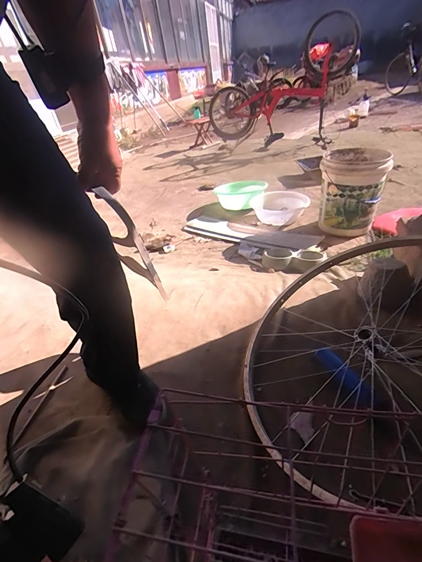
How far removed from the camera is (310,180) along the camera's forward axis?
1.97 m

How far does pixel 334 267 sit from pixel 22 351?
114.5 cm

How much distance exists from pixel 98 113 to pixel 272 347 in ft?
2.04

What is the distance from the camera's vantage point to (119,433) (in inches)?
24.76

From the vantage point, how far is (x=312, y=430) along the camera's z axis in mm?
608

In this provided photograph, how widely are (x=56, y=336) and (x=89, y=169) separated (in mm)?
620

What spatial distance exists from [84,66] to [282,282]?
840mm

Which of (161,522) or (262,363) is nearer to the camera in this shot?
(161,522)

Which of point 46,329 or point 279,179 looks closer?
point 46,329

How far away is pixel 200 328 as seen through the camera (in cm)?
87.5

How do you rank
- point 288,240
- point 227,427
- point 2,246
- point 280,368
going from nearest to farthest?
1. point 227,427
2. point 280,368
3. point 288,240
4. point 2,246

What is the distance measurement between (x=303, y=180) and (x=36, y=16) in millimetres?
1940

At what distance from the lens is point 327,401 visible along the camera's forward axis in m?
0.61

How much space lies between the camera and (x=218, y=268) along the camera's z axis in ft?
4.16

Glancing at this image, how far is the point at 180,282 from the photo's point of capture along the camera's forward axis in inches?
44.96

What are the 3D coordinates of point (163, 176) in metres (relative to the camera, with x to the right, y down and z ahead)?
(-0.440, -0.974, 2.682)

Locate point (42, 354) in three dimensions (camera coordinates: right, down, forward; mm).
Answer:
(-506, 221, 865)

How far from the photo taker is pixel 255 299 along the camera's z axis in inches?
37.91

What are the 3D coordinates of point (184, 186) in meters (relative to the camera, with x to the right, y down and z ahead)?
(-0.205, -0.748, 2.274)

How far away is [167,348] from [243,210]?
1140 millimetres

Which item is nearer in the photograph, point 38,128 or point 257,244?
point 38,128

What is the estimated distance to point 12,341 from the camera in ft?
3.06

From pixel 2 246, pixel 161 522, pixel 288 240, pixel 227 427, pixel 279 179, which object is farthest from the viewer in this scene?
pixel 279 179
